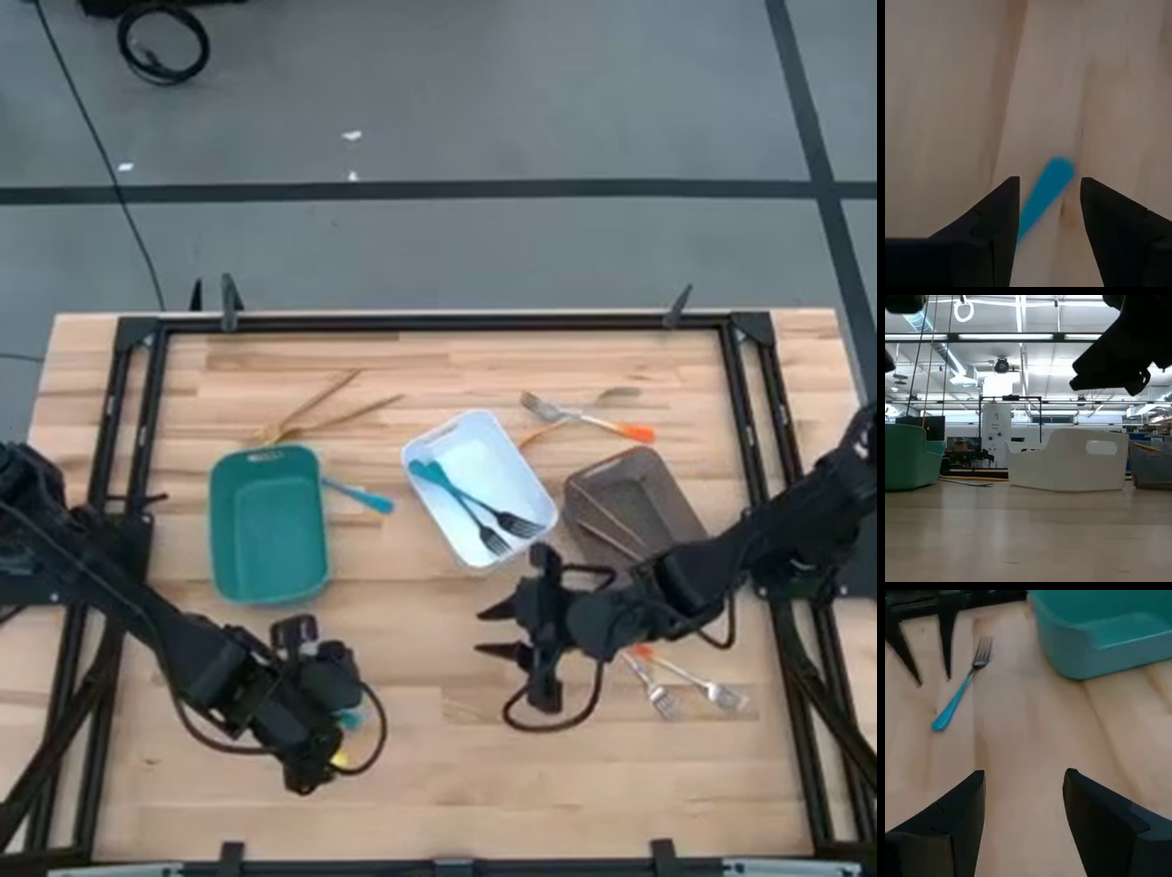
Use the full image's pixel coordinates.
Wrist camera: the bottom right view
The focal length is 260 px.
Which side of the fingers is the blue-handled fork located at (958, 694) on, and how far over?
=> From here, 2.7 in left.
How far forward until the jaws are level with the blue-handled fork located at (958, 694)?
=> 9.0 in.
